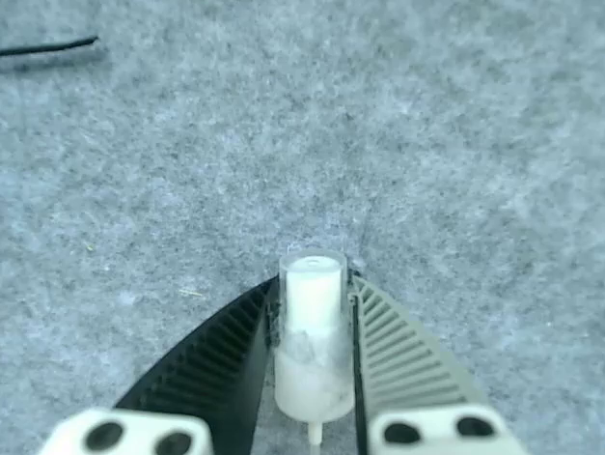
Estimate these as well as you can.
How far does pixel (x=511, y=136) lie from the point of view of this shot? The depth is 16.0 cm.
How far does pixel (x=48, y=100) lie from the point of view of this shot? The depth is 15.2 cm.
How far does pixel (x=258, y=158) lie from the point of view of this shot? The depth is 16.1 cm.
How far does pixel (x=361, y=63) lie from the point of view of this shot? The depth is 15.1 cm.
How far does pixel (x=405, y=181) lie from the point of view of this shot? The depth is 16.5 cm.
